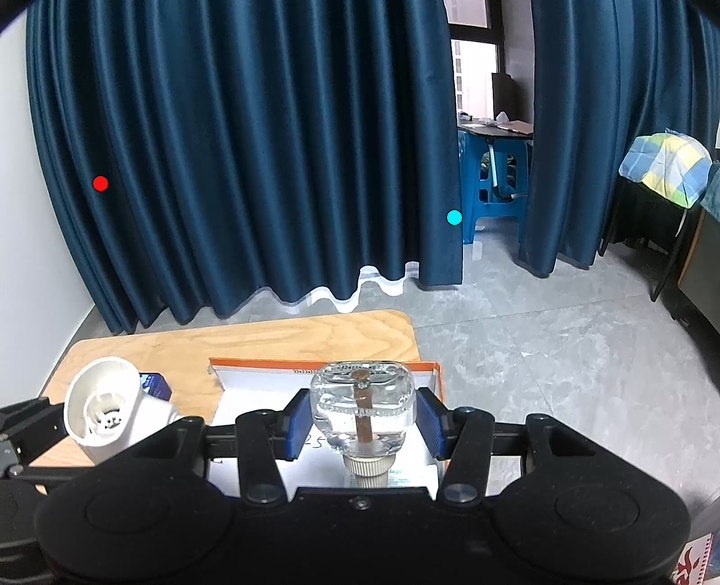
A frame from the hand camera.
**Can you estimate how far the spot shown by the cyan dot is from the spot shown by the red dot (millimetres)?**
1086 mm

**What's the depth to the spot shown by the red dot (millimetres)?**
732 mm

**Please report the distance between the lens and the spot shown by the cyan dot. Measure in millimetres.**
898 mm

